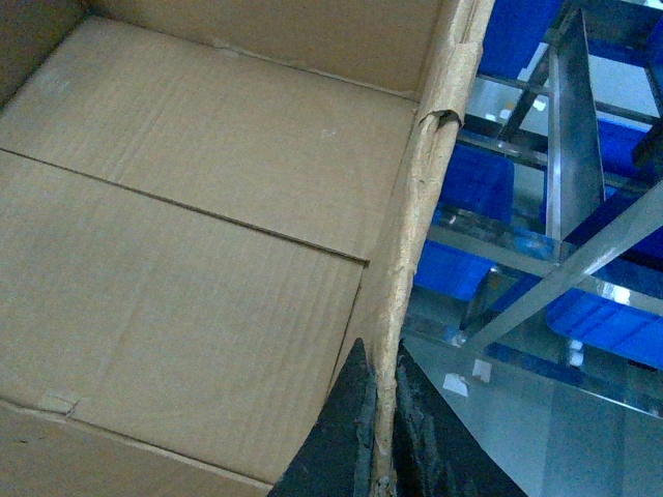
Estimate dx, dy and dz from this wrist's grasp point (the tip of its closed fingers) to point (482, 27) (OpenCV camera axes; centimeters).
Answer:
(3.5, -9.4, 2.7)

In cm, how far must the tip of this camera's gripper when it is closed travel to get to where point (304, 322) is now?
16.0

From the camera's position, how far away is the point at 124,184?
0.925 ft

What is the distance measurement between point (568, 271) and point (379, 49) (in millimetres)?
342

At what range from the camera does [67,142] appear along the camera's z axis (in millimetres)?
293

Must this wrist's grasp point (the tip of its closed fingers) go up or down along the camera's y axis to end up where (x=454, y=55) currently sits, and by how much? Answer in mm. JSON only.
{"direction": "up", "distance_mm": 81}

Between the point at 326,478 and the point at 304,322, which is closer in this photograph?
the point at 326,478

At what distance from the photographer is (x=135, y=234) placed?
27.2cm

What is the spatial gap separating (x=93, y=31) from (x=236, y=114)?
14.4 cm

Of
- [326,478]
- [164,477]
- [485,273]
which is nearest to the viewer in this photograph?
[326,478]

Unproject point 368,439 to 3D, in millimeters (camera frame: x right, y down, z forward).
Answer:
(5, 30, 68)

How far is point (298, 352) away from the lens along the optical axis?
0.821 feet

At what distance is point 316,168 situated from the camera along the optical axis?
296mm

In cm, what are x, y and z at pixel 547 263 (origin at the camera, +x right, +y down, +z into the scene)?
(22.5, 0.7, 44.9)

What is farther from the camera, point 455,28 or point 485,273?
point 485,273

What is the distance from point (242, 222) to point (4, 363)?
0.526ft

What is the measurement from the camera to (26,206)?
27.5cm

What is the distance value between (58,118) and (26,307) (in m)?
0.141

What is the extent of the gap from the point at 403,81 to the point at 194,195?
174 mm

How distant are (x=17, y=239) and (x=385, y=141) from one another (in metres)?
0.257

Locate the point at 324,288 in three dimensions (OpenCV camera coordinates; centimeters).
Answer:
(-1.0, 2.0, 26.5)

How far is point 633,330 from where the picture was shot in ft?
2.356

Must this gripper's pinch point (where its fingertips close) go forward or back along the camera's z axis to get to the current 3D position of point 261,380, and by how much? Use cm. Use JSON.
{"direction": "forward", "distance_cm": 14.3}

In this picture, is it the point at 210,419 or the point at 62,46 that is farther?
the point at 62,46

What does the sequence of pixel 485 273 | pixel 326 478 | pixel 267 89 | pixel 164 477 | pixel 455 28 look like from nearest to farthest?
pixel 326 478
pixel 455 28
pixel 164 477
pixel 267 89
pixel 485 273

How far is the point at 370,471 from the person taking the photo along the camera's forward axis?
0.077 metres

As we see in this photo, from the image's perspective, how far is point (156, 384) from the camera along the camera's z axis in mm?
241
